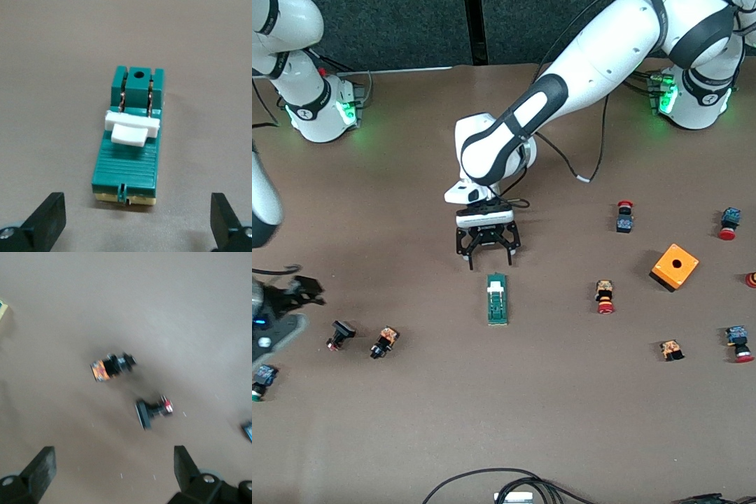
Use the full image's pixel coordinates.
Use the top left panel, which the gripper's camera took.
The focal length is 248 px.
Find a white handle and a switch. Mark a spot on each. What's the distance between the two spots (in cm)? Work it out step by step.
White handle: at (133, 129), depth: about 17.0 cm
Switch: at (130, 152), depth: about 17.4 cm
Offset across the image: about 1.7 cm
Depth offset = 17.4 - 17.0 = 0.4 cm
Total distance = sqrt(offset across the image^2 + depth offset^2) = sqrt(1.7^2 + 0.4^2) = 1.7 cm
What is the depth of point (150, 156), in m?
0.173
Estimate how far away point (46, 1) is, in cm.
37.7
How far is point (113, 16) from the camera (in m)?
0.353
